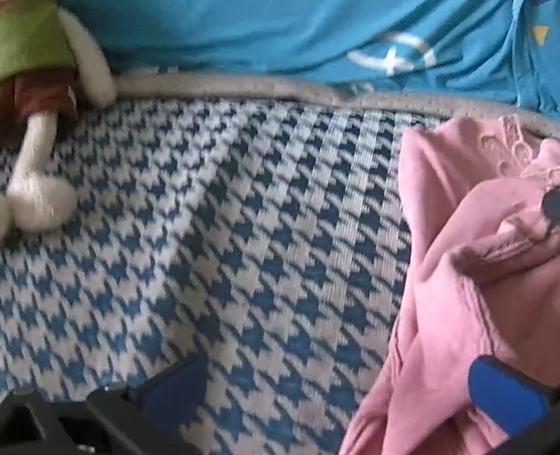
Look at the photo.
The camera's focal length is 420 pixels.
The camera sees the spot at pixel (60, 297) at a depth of 23.1 cm.
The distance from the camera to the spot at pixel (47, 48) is 30.0 cm.
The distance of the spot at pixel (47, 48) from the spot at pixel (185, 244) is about 23.1 cm.
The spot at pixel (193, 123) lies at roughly 32.9 cm from the camera.
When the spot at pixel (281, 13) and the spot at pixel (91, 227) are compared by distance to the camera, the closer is the spot at pixel (91, 227).
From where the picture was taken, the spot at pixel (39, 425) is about 7.2 cm away.
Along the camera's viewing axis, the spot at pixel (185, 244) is 23.6 cm out.
